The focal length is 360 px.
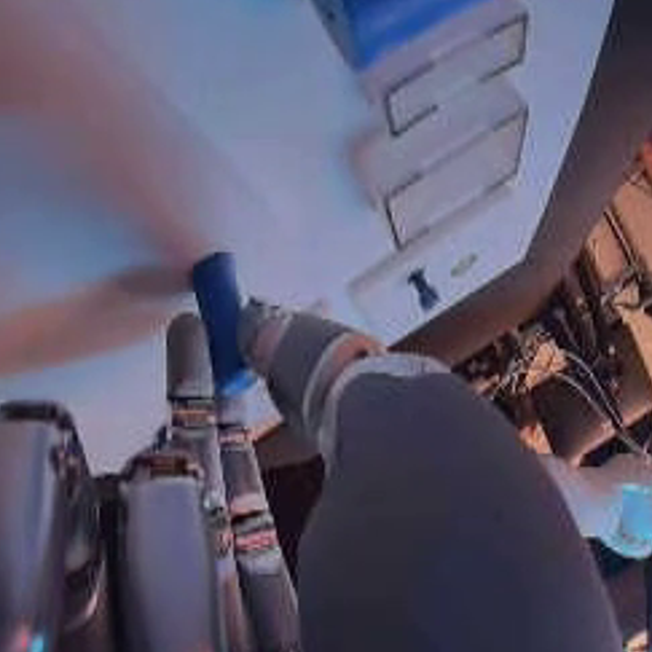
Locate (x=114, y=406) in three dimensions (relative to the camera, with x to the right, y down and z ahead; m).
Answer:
(-0.119, 0.031, 0.180)

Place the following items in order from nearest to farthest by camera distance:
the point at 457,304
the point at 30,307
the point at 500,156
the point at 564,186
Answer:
the point at 30,307
the point at 500,156
the point at 564,186
the point at 457,304

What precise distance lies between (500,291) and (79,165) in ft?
1.409

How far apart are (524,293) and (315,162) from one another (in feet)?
1.521

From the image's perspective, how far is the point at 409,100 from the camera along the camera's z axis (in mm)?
113

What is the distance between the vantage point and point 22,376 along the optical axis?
0.117 meters

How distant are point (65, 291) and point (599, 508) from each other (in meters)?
0.615

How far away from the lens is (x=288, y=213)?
149mm

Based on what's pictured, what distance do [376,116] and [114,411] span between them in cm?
17.9

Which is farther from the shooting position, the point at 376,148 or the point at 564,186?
the point at 564,186

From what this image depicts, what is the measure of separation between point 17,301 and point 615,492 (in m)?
0.648

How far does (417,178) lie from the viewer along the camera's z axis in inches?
5.34

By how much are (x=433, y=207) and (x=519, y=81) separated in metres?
0.063

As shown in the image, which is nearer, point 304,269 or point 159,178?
point 159,178

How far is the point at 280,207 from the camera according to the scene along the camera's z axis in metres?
0.144

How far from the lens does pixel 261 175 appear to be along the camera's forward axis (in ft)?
0.415

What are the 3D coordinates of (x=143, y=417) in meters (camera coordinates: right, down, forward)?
(-0.117, 0.042, 0.210)

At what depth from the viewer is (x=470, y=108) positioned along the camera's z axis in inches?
4.85

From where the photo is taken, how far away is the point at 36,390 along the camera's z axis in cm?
12.7

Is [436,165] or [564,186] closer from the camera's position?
[436,165]

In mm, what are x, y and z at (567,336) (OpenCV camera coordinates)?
(493, -9, 656)

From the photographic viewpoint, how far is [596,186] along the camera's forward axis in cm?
28.2

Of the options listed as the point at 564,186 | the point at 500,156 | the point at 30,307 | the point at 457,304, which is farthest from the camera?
the point at 457,304
